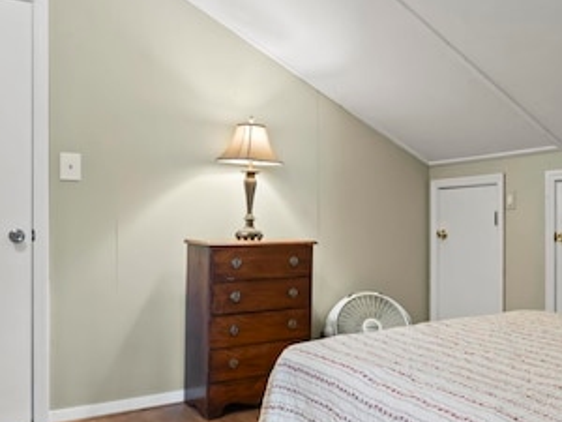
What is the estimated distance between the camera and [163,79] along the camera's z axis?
3.13m

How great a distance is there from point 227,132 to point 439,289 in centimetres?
176

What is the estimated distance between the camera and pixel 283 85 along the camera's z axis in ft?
11.3

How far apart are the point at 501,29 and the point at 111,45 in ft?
6.05

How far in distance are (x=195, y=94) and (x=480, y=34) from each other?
1.50 meters

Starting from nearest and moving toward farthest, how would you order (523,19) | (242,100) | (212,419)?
(523,19), (212,419), (242,100)

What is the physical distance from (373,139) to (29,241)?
2.05 m

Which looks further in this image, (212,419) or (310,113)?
(310,113)

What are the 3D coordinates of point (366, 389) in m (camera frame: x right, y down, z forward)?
(0.21, 0.43, 1.36)

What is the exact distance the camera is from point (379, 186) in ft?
12.3

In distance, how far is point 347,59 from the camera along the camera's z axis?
10.1 feet

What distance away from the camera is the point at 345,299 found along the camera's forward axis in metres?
3.45

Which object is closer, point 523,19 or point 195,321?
point 523,19

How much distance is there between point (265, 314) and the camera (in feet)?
9.57

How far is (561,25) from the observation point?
220 cm

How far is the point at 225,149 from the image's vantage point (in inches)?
126

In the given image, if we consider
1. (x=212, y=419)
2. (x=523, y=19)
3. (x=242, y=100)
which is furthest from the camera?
(x=242, y=100)

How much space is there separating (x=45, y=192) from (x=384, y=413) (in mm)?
2119

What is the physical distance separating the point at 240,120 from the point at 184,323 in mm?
1138

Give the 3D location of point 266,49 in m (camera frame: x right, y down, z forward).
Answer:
(-0.06, -0.89, 3.35)

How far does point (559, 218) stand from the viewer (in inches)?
118

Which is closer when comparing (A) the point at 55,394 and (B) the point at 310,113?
(A) the point at 55,394

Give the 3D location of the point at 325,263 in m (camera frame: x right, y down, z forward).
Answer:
(0.28, 0.32, 3.55)
